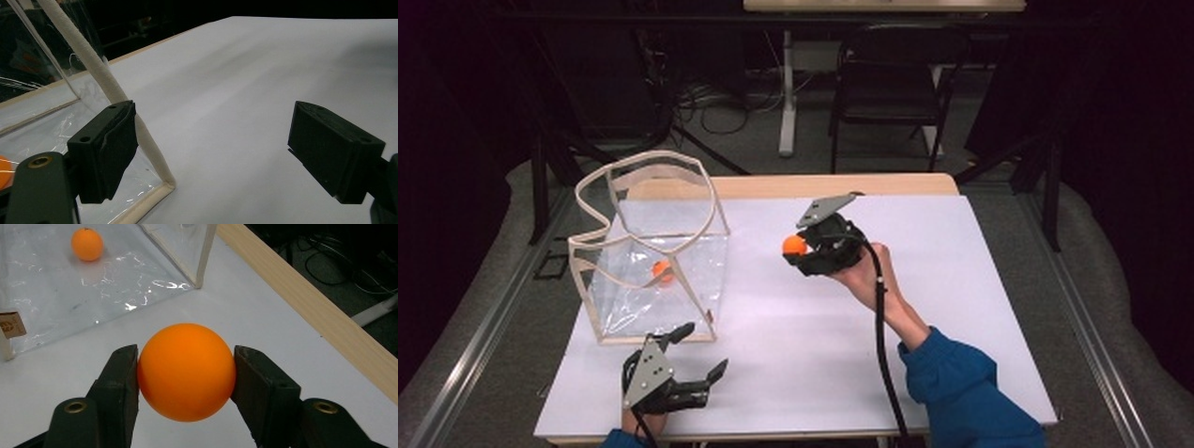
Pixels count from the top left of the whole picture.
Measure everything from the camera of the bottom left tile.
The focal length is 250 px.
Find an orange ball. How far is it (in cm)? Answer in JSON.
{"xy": [185, 372], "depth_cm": 8.0}
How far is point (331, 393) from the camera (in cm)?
28.0
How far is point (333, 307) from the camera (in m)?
0.386
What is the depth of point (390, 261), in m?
1.511
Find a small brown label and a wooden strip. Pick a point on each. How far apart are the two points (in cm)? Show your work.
Small brown label: at (10, 323), depth: about 22.3 cm
Wooden strip: at (312, 299), depth: about 38.7 cm
Gap in the image plane: about 37.4 cm
Depth gap = 38.7 - 22.3 = 16.4 cm
Straight-line distance = sqrt(gap in the image plane^2 + depth gap^2) = sqrt(37.4^2 + 16.4^2) = 40.8 cm
